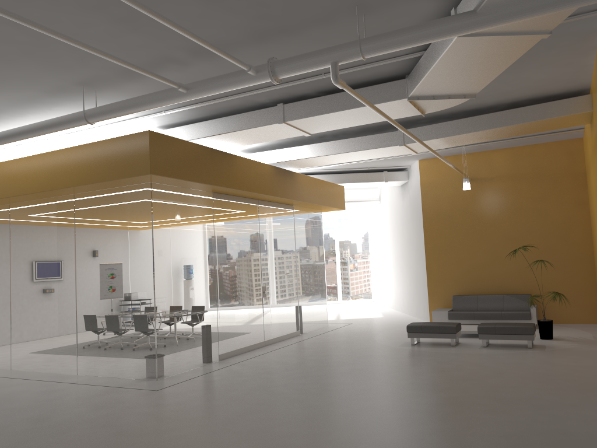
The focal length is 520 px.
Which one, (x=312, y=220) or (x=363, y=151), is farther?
(x=312, y=220)

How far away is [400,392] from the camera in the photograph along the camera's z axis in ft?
22.8

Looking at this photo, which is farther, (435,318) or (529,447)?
(435,318)

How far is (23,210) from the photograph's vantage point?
10193 mm

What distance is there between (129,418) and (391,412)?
3.19 meters

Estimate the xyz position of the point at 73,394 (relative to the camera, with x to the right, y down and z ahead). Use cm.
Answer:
(-340, 257, 783)

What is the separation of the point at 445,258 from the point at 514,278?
5.89ft

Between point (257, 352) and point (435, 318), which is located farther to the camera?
point (435, 318)

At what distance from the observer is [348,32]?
617 centimetres

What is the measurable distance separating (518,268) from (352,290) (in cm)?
973

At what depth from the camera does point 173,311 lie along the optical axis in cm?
894

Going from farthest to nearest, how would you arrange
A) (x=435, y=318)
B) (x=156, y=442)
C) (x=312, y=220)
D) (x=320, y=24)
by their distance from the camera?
1. (x=312, y=220)
2. (x=435, y=318)
3. (x=320, y=24)
4. (x=156, y=442)

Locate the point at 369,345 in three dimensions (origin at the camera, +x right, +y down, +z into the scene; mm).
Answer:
(1500, 2562, 10949)

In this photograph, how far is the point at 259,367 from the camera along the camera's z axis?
911 cm

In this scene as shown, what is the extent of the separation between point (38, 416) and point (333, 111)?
5917 mm

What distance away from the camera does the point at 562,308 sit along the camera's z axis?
12637 mm

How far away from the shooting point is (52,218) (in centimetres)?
979

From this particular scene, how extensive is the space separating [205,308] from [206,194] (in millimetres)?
2181

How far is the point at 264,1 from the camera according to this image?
5333 mm

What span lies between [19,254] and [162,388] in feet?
14.9

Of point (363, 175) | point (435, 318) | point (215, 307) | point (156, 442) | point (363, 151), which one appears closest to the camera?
point (156, 442)

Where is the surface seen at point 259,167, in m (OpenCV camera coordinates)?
(-0.82, -1.20, 10.95)

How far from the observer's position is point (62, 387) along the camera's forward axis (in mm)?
8359
